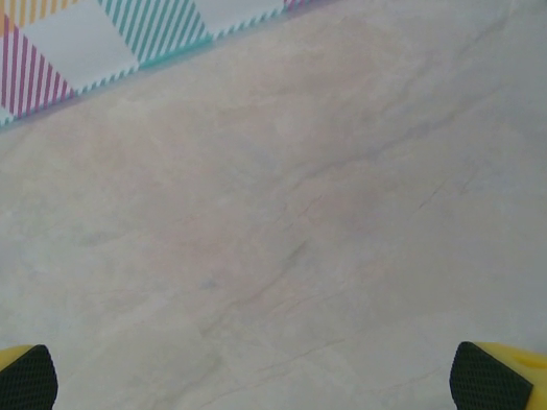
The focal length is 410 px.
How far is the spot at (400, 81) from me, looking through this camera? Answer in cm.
34.4 cm.
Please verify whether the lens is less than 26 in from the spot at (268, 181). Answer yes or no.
Yes.
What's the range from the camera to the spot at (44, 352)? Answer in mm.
87 mm.
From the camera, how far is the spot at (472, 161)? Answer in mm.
294 mm.
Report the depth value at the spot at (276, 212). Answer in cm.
31.2 cm.
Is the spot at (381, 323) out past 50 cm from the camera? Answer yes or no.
No.
